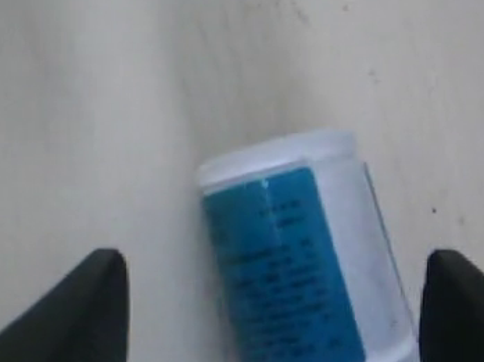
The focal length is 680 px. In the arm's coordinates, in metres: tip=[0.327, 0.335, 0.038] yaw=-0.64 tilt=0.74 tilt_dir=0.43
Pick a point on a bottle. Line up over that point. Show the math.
Bottle: pixel (303, 311)
Spot straight below the gripper: (257, 295)
Offset right in the picture: about 0.007 m
Offset up in the picture: about -0.002 m
Picture right, in the arm's axes = (cos(yaw), sin(yaw)) = (cos(-0.64), sin(-0.64)) = (0.802, -0.597)
Picture up, in the arm's axes = (-sin(yaw), cos(yaw)) = (0.597, 0.802)
Move = offset right * picture right + offset up * picture up = 0.007 * (0.802, -0.597) + (-0.002) * (0.597, 0.802) = (0.004, -0.006) m
Target = tip + move = (0.327, 0.335) + (0.004, -0.006) = (0.331, 0.329) m
Length of the move = sqrt(0.004^2 + (-0.006)^2) = 0.007 m
Lined up before moving (within 0.02 m)? 0.007 < 0.02, so yes
